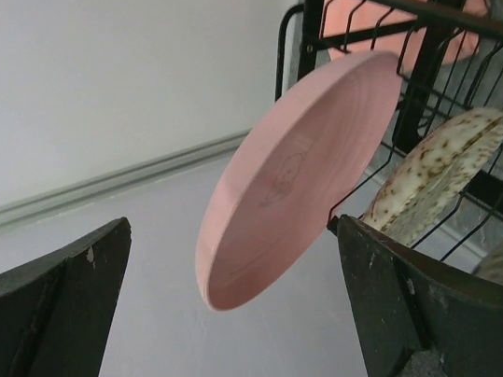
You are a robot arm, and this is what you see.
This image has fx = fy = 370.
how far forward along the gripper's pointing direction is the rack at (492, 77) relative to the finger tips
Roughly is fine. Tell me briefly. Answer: Roughly 0.26m ahead of the tips.
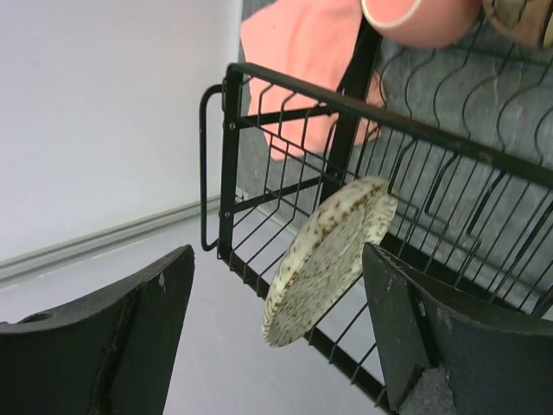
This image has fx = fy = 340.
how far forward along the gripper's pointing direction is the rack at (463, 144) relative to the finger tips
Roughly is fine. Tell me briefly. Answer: Roughly 0.05m ahead of the tips.
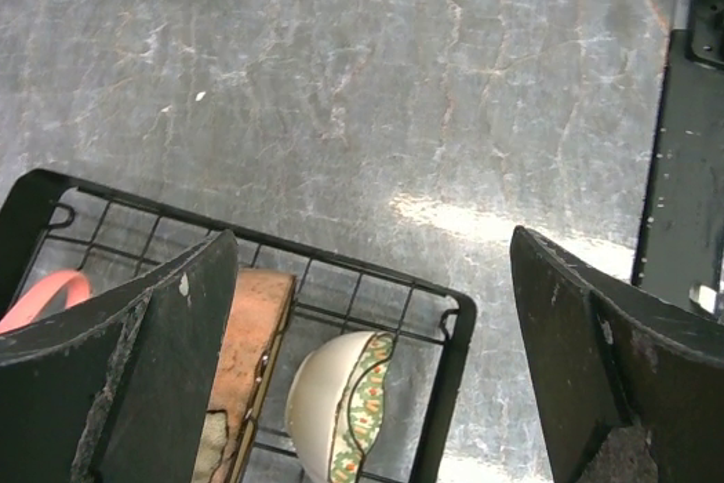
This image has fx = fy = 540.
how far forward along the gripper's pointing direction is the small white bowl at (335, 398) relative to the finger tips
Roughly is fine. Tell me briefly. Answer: Roughly 0.01m ahead of the tips.
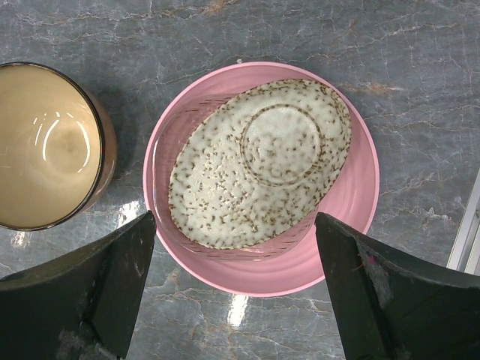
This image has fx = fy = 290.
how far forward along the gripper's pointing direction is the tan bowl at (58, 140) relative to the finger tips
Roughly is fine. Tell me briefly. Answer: Roughly 0.13m ahead of the tips.
